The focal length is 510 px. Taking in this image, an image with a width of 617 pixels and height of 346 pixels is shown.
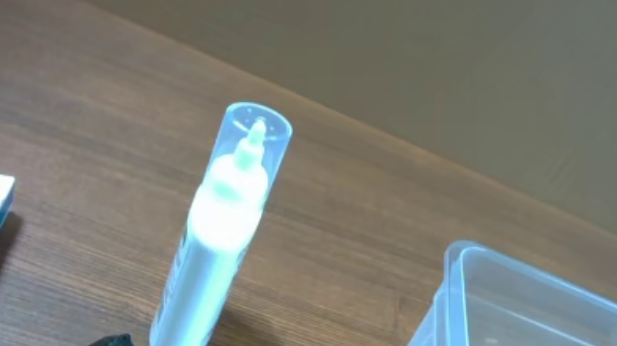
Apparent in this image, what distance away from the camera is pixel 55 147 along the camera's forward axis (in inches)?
15.14

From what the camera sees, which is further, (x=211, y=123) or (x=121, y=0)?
(x=121, y=0)

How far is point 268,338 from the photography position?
30.5cm

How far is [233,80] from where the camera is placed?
577 mm

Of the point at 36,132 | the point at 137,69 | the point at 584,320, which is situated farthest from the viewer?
the point at 137,69

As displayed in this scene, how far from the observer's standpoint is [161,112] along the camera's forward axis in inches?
18.58

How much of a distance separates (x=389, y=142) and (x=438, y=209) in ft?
0.400

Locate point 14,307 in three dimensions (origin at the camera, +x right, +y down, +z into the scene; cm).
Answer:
(-14.2, 6.6, 27.2)

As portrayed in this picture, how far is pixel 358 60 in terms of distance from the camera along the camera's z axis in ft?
1.885

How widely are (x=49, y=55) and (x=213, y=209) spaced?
1.105 feet

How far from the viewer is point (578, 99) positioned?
54.6cm

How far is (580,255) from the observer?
53.5 centimetres

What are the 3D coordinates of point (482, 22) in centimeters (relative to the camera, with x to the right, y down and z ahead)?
(18.6, -16.1, 52.7)

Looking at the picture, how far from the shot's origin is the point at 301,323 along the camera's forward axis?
0.323m

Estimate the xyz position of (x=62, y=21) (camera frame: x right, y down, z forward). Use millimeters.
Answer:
(-240, -150, 546)

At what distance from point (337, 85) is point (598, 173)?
0.338 m

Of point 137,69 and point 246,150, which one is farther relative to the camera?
point 137,69

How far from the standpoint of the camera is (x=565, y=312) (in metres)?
0.271

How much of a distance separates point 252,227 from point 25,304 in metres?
0.129

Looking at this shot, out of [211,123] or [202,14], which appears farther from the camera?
[202,14]

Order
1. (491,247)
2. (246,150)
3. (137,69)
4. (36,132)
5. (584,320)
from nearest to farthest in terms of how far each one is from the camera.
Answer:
(246,150) → (584,320) → (36,132) → (491,247) → (137,69)

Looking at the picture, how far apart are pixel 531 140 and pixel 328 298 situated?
36.4 cm

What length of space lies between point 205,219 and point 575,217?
552 mm
